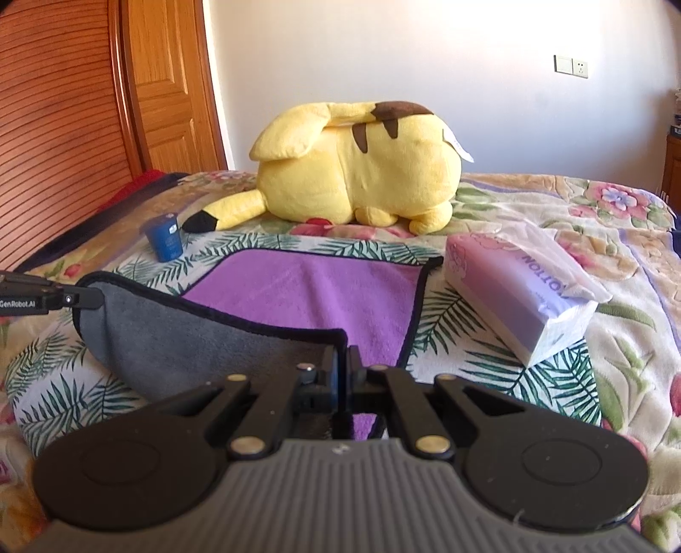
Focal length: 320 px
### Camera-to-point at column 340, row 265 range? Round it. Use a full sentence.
Seen from the camera, the point at column 340, row 265 lies at a depth of 15 in.

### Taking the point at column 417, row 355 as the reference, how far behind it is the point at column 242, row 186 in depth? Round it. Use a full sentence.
Measured from the camera, the point at column 242, row 186 sits behind the point at column 417, row 355 by 22 in.

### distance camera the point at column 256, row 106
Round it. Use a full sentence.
The depth of the point at column 256, row 106 is 61 in.

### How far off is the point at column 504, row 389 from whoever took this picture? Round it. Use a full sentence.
The point at column 504, row 389 sits 8 in from the camera.

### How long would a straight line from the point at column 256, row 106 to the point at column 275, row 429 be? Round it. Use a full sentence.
The estimated distance from the point at column 275, row 429 to the point at column 256, row 106 is 73 in.

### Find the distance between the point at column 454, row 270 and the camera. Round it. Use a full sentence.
The estimated depth of the point at column 454, row 270 from the camera is 12 in.

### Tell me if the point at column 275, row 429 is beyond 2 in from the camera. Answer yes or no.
Yes

